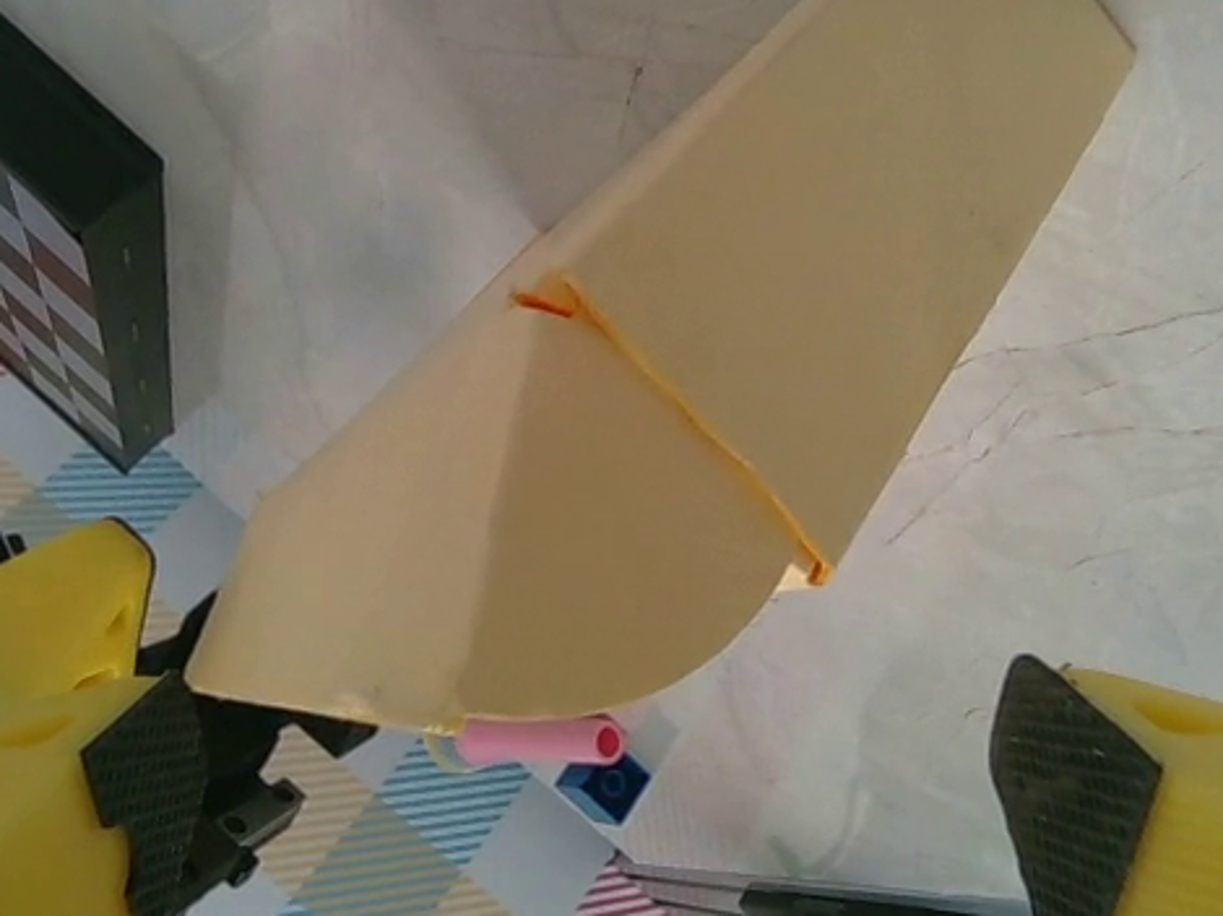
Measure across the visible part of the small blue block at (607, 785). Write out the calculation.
Actual size ≈ 3.7 cm
Endpoints: (576, 765), (633, 802)
Size in the image = √((633 - 576)² + (802 - 765)²) = 68 px
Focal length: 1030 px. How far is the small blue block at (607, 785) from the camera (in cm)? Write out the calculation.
Depth = focal length × actual size / size in the image = 1030 × 3.7 / 68 = 56.0 cm
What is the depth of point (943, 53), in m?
0.129
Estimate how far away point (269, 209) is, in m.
0.371
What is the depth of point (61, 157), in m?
0.390
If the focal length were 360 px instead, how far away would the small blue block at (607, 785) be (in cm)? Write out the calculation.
Depth = focal length × actual size / size in the image = 360 × 3.7 / 68 = 19.6 cm
